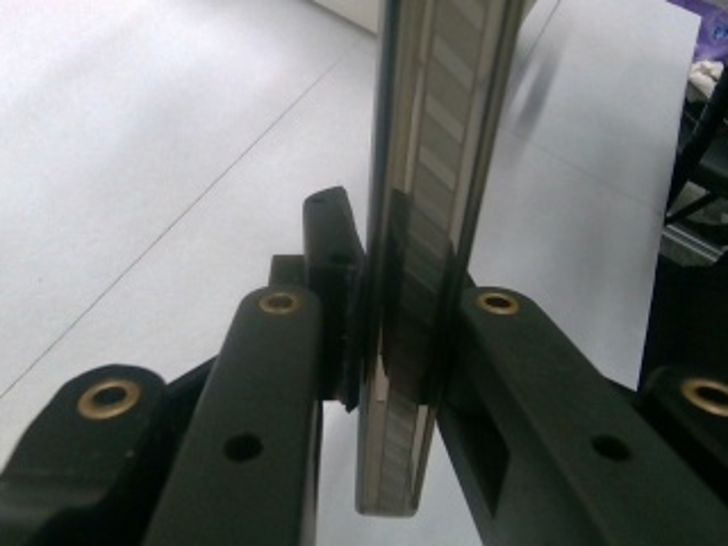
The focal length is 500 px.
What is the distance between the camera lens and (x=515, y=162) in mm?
274

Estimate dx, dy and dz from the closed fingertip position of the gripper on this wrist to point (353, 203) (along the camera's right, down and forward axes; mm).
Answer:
(-2, -28, 121)

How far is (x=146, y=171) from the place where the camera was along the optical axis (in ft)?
0.69

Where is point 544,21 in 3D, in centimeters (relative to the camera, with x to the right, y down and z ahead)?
(12.8, -18.0, 36.1)

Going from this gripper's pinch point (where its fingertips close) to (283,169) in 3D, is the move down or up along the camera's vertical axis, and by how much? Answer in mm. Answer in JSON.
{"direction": "up", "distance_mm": 44}

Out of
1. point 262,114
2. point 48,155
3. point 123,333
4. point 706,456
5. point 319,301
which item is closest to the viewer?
point 706,456

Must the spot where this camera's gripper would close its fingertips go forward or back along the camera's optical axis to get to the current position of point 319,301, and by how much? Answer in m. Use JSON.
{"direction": "back", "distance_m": 0.025}

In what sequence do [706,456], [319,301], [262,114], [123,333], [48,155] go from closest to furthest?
1. [706,456]
2. [319,301]
3. [123,333]
4. [48,155]
5. [262,114]

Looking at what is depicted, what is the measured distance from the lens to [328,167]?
23.7 cm

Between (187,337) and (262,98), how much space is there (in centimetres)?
13.5

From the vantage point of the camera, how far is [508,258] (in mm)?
237

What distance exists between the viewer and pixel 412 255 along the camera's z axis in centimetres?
7.6

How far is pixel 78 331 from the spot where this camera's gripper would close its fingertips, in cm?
11.7

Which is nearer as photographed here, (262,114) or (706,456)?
(706,456)

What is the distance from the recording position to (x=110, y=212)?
0.637ft

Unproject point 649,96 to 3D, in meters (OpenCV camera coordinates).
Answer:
(0.191, -0.119, 0.346)

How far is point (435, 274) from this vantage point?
7.7cm

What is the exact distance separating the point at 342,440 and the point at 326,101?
0.17 meters

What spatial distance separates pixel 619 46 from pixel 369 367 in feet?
1.25

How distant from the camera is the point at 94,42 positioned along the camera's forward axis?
0.793ft

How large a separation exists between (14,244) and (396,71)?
178 mm

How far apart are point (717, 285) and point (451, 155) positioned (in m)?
0.27

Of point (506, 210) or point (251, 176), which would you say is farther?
point (506, 210)

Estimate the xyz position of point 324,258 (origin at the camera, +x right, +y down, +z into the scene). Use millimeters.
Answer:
(-7, -3, 91)

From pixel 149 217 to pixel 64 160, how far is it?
1.84 inches

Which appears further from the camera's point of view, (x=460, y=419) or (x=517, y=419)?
(x=460, y=419)

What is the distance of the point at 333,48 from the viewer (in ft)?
0.94
